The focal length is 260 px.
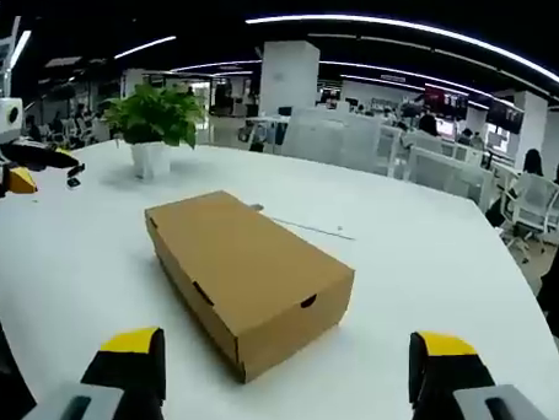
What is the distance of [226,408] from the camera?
198 mm

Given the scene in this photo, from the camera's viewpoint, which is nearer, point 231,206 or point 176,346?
point 176,346

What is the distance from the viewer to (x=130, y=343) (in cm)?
7.9

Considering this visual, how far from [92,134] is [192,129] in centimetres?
542.7

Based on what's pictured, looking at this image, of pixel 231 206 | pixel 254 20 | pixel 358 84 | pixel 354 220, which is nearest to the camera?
pixel 231 206

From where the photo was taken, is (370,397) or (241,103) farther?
(241,103)

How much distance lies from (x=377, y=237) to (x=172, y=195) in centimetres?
53.8

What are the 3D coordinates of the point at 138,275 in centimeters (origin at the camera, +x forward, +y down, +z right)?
(36.7, 10.5, -23.0)

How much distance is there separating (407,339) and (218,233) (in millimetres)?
293

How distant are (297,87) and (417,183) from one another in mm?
4976

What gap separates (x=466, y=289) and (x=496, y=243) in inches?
12.83

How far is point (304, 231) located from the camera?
54.4 cm

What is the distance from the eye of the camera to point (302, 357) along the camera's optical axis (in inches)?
10.45

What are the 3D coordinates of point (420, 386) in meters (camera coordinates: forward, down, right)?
(0.063, 0.060, 0.049)

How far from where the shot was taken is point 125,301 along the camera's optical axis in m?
0.313

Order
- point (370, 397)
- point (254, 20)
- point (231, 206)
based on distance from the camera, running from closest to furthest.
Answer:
point (370, 397) → point (231, 206) → point (254, 20)

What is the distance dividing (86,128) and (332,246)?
6.213 m

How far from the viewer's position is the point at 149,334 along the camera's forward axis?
0.087m

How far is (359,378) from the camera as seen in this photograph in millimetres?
237

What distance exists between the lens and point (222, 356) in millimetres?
258

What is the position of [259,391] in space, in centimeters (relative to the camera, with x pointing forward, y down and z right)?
(22.2, 18.8, -2.0)

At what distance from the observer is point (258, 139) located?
388.4 centimetres

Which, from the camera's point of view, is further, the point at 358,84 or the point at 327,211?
the point at 358,84
